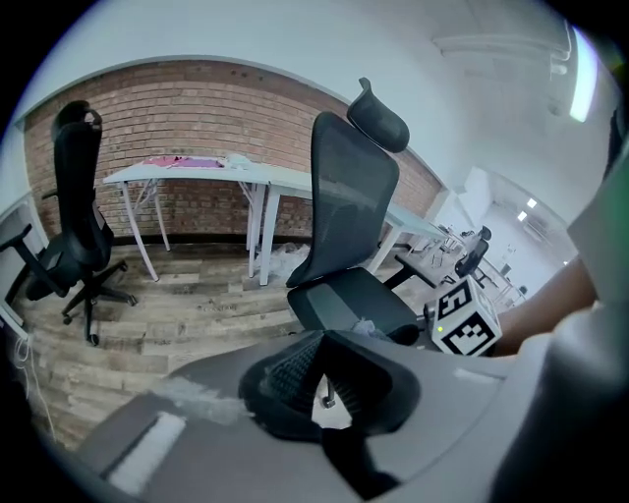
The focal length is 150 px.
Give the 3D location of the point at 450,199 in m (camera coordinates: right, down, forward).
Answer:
(2.391, -1.091, 2.097)

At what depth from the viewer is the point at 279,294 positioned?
1035mm

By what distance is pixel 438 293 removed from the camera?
1876 mm

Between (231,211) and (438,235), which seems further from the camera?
(438,235)

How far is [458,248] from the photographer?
387.0 centimetres

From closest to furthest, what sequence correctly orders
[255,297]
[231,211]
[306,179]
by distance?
[306,179], [255,297], [231,211]

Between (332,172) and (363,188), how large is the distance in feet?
0.502

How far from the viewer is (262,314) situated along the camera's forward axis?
0.872 meters

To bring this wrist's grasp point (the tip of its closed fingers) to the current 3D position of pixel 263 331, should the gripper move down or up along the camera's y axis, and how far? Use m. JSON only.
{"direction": "down", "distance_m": 0.375}

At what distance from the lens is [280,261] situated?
121.0cm

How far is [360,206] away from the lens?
506mm

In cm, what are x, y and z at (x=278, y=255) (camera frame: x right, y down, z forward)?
(-35.3, -2.6, 122.2)

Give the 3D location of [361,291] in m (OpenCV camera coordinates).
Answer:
(0.183, 0.146, 0.645)

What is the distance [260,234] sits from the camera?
1346 millimetres

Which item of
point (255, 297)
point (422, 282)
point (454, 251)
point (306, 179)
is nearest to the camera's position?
point (306, 179)

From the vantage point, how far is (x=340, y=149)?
35.5 centimetres

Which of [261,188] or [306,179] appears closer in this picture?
[261,188]

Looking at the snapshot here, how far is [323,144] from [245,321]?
3.082 feet

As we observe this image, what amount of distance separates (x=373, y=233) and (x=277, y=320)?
75.8cm

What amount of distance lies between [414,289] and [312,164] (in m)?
1.979

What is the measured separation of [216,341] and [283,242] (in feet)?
3.629

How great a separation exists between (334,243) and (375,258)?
0.739m

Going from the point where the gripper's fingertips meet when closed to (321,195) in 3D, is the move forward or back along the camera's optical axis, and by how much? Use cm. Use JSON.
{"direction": "forward", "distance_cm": 27.4}

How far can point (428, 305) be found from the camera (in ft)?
0.638

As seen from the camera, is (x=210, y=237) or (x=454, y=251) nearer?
(x=210, y=237)

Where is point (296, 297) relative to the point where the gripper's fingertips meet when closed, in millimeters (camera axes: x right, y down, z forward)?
(-97, 88, 423)

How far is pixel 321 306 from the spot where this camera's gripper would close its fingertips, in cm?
19.9
